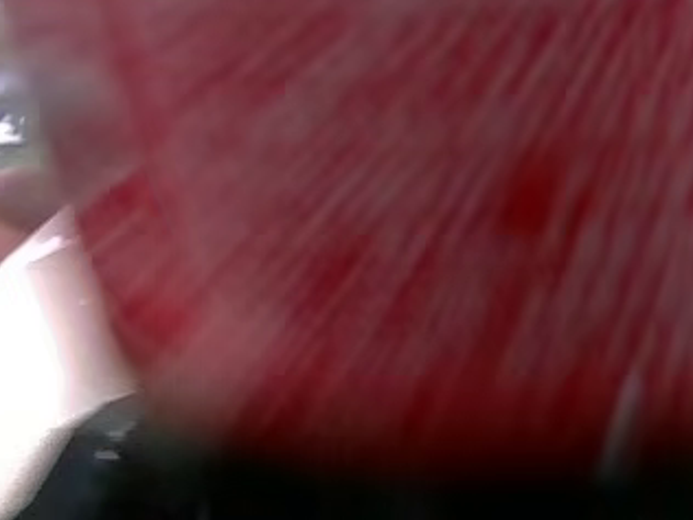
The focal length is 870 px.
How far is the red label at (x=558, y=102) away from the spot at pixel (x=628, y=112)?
Straight-line distance, the red label at (x=558, y=102) to the spot at pixel (x=628, y=112): 5 millimetres.
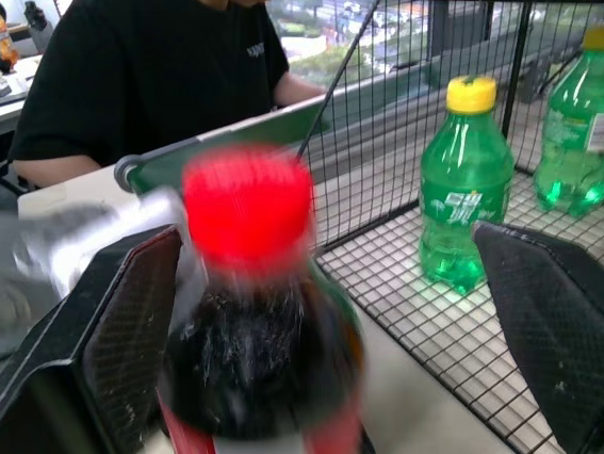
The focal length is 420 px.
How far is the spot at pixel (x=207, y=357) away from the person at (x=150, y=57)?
Straight-line distance, the spot at pixel (x=207, y=357) to the person at (x=150, y=57): 674 millimetres.
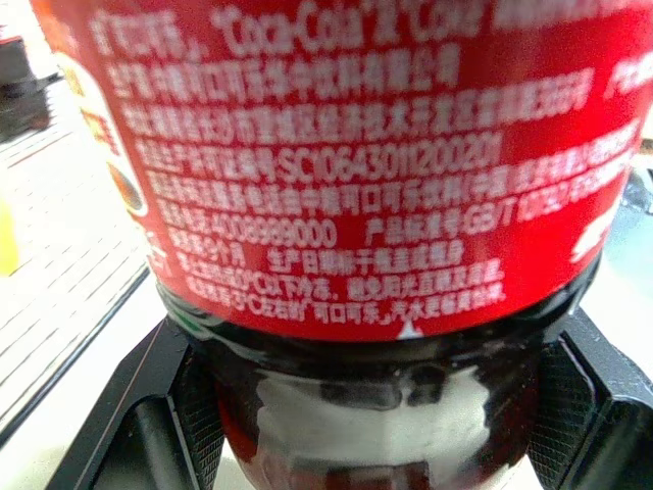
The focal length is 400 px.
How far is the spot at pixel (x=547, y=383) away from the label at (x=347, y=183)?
Straight-line distance, the spot at pixel (x=547, y=383) to the label at (x=347, y=183): 51 millimetres.
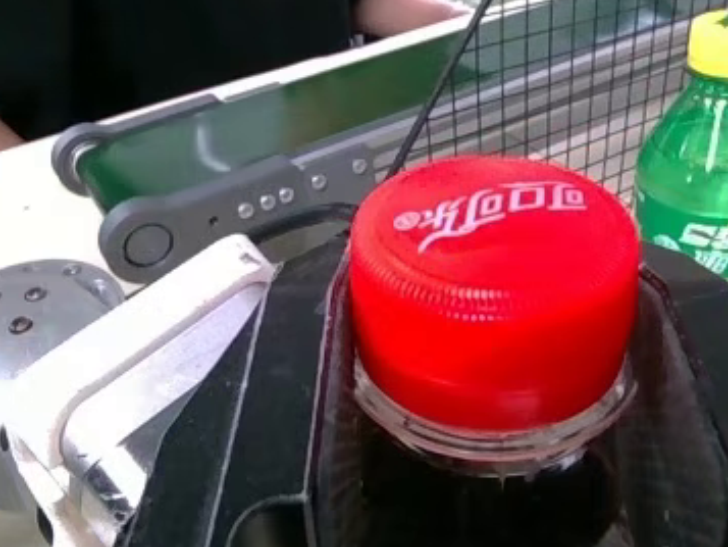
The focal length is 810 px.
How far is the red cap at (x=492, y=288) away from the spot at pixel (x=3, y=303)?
Straight-line distance, the red cap at (x=492, y=288) to the spot at pixel (x=3, y=303): 191 millimetres.
